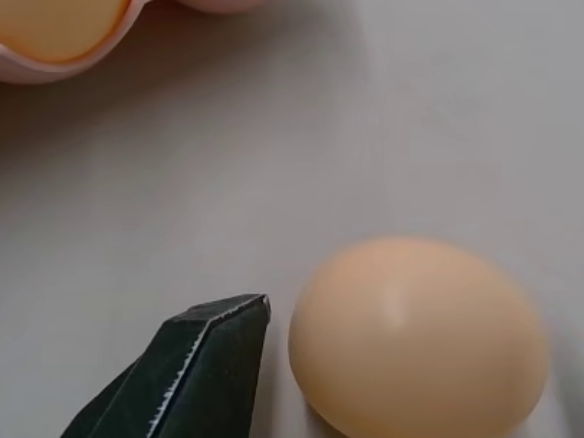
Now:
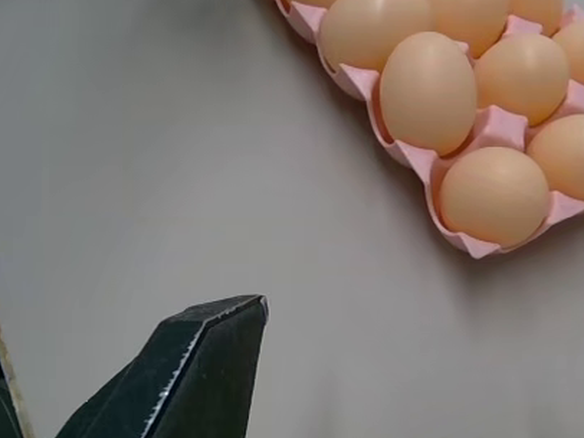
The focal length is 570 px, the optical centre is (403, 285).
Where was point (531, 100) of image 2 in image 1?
out of view
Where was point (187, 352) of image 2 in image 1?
on the gripper
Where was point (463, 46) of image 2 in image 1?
out of view
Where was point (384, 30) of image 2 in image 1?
out of view
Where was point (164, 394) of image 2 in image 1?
on the gripper
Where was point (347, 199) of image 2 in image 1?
out of view
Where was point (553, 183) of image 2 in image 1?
out of view
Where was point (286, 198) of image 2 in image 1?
out of view
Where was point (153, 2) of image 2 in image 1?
out of view
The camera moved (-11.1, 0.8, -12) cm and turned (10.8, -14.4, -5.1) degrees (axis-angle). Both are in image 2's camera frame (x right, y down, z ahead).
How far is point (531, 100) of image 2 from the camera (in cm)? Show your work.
In image 1: out of view, so can't triangulate
Estimated depth ≈ 23.7 cm
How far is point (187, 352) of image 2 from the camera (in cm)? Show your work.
In image 1: it moves with the camera, so can't triangulate
Estimated depth ≈ 6.9 cm
